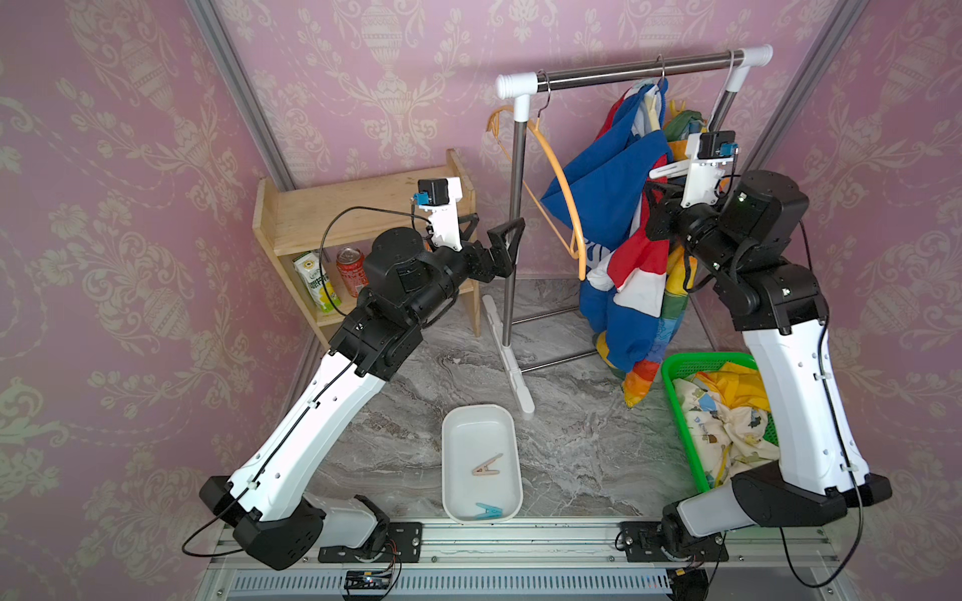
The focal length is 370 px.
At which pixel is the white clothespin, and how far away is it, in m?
(456, 466), 0.852 m
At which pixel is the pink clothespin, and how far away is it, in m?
(482, 470), 0.838 m
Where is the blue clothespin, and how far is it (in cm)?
(489, 512), 78.8 cm
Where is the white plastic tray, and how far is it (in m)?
(482, 462), 0.852 m
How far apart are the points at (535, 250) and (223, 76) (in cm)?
85.6
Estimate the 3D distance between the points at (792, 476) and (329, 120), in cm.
106.1
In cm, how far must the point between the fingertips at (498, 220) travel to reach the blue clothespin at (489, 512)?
60.7
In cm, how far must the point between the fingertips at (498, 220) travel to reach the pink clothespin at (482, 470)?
56.7
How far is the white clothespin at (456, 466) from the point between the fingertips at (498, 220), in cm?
57.8
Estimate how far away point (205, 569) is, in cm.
73.2
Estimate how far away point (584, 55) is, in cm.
76.6
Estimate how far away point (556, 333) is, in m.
1.093
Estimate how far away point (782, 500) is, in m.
0.417
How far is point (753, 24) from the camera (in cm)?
73.0
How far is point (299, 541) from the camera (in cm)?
43.1
